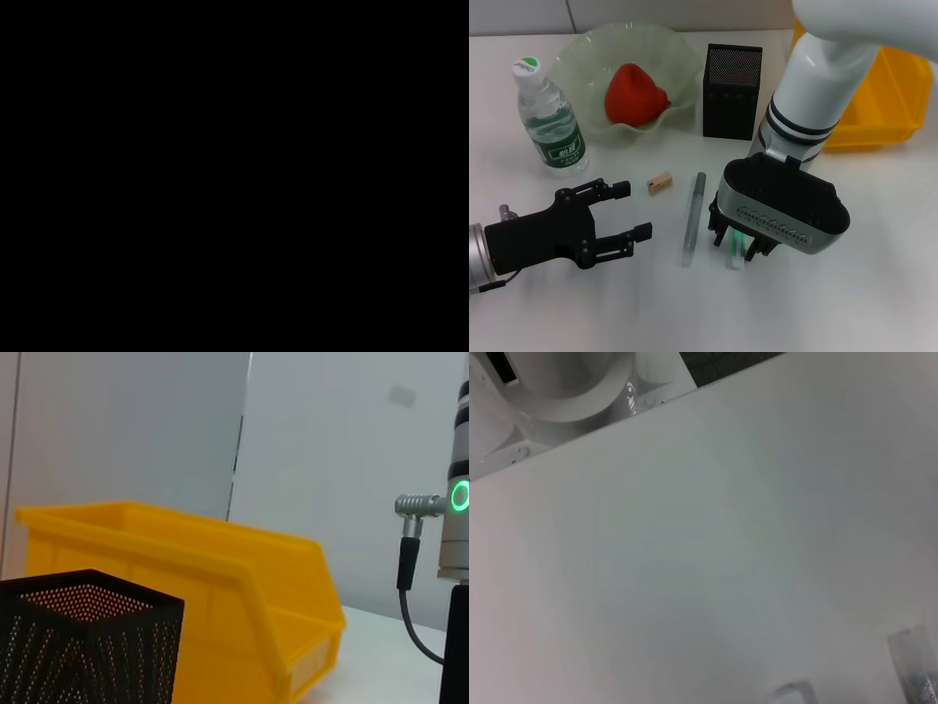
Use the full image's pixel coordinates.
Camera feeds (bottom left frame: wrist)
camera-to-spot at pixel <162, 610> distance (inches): 14.2
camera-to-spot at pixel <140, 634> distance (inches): 13.7
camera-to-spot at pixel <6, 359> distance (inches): 21.9
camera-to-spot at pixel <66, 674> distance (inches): 12.9
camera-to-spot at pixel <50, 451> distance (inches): 24.4
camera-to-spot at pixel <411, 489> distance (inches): 35.1
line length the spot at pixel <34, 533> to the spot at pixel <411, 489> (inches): 20.9
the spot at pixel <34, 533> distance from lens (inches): 20.1
